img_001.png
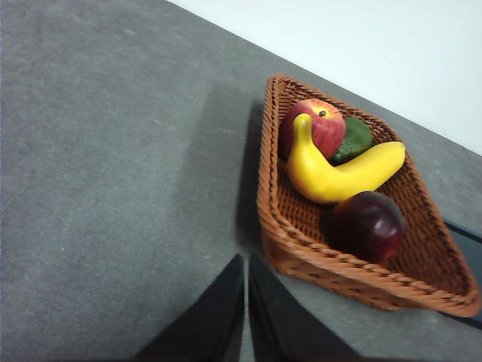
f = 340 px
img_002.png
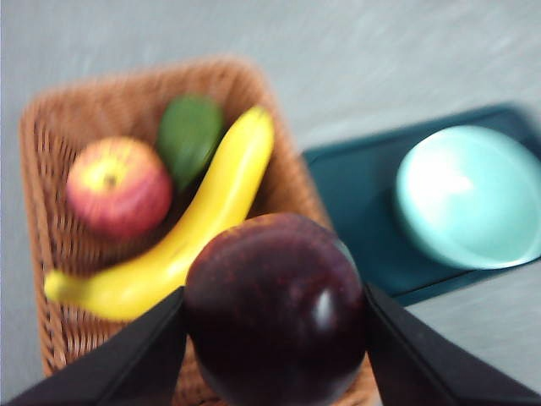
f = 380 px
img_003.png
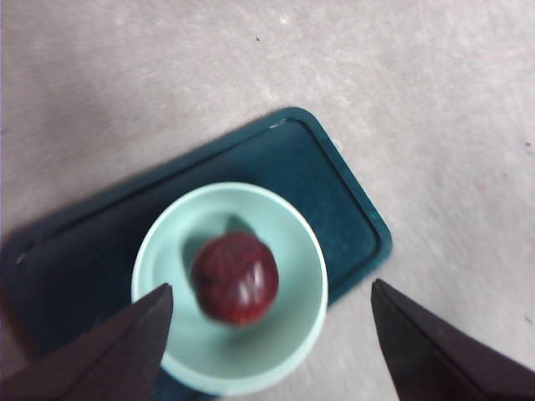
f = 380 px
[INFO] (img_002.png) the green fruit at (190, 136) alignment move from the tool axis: 7 cm left / 2 cm up.
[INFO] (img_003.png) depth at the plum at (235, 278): 24 cm.
